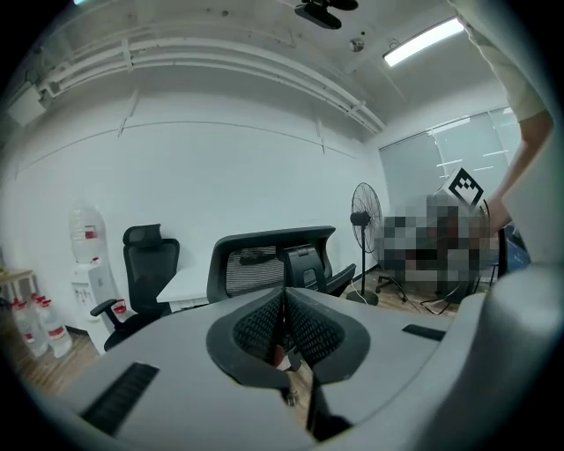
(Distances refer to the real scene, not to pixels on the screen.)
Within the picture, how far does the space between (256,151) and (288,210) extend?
791mm

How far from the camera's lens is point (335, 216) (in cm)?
191.4

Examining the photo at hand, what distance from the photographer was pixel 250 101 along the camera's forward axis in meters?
1.434

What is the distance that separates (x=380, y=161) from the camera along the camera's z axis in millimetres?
2369

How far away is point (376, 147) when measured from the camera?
2370mm

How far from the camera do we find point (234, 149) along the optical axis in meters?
1.303

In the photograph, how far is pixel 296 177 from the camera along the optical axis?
164.2 centimetres

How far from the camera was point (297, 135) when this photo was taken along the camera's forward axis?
1.718 metres

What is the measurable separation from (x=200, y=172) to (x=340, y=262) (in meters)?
2.156

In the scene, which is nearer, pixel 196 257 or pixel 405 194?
pixel 196 257

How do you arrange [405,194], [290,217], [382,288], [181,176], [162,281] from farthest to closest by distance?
1. [405,194]
2. [382,288]
3. [290,217]
4. [181,176]
5. [162,281]

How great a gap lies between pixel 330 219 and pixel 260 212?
1.023 m

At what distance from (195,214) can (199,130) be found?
91.4cm

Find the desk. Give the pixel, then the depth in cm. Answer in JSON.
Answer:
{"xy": [182, 288], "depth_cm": 60.8}

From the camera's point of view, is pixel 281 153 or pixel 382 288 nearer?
pixel 281 153

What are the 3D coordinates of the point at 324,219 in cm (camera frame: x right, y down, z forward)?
(58.1, -4.9, 180.9)

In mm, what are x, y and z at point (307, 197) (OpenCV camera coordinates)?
(314, -329, 1691)

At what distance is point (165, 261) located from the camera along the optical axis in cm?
85.4
